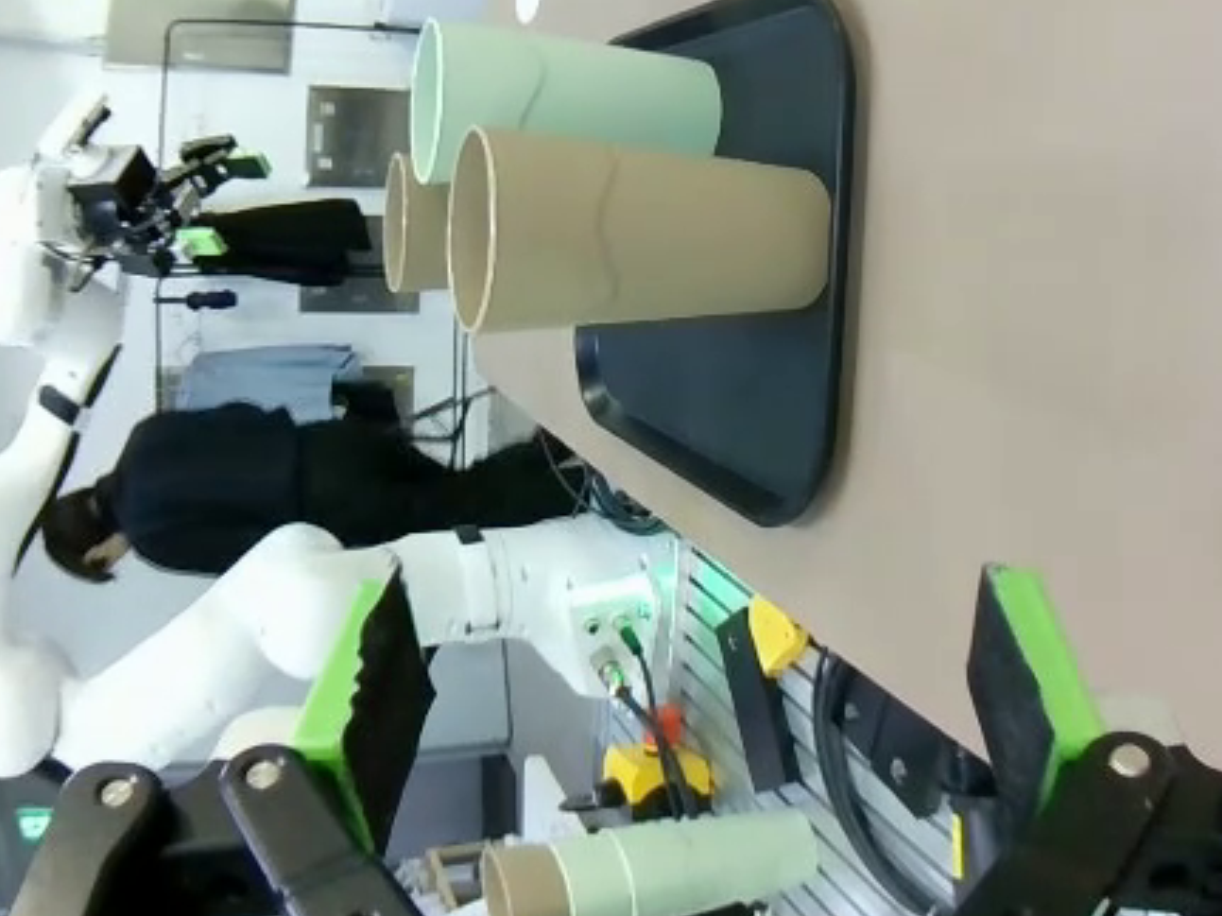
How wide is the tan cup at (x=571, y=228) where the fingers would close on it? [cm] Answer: 7 centimeters.
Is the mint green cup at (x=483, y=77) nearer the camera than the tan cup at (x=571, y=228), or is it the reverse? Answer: The tan cup.
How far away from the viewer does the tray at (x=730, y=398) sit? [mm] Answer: 544 millimeters.
